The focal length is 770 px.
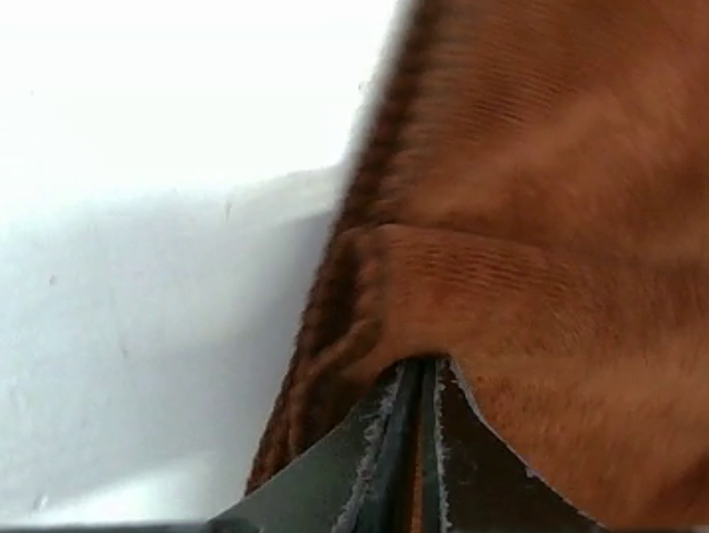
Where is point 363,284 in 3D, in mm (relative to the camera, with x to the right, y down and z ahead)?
(2, 3, 146)

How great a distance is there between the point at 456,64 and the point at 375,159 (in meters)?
0.02

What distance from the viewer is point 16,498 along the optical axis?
0.497 feet

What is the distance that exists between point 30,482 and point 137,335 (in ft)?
0.11

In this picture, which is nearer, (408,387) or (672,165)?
(408,387)

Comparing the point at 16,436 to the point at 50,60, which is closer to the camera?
the point at 50,60

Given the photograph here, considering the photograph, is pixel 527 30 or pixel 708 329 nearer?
pixel 527 30

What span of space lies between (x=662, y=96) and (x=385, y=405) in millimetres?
98

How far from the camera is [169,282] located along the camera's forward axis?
145 millimetres

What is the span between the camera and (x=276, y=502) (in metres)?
0.08

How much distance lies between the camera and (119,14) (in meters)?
0.13

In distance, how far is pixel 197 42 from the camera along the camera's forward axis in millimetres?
131

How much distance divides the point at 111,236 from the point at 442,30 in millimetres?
69

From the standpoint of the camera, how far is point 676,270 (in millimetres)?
173

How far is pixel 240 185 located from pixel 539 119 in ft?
0.20

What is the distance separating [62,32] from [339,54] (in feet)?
0.14

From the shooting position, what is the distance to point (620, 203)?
6.49 inches

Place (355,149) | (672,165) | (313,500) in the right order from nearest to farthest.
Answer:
1. (313,500)
2. (355,149)
3. (672,165)

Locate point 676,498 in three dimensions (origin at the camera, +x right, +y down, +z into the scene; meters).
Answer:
(0.082, 0.060, 0.190)

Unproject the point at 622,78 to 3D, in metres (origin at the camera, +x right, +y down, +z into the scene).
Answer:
(0.057, -0.040, 0.158)

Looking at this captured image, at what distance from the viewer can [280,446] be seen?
156mm

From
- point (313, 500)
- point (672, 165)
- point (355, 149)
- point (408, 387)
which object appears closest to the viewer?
point (313, 500)

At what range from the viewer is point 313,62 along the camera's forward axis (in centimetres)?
13.7
